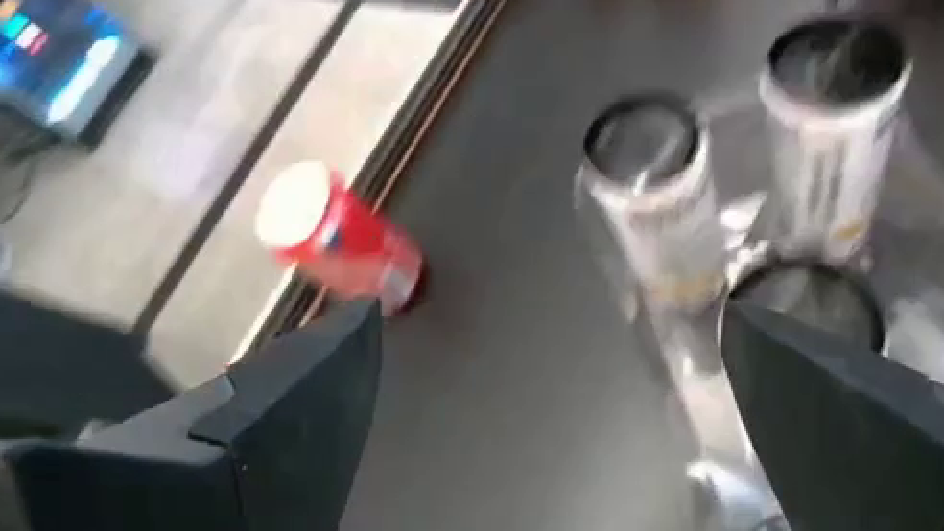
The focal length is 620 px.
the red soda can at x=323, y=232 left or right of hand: left
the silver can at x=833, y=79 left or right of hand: right
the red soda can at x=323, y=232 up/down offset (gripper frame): 3.2 inches down
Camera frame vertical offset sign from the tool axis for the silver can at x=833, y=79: up
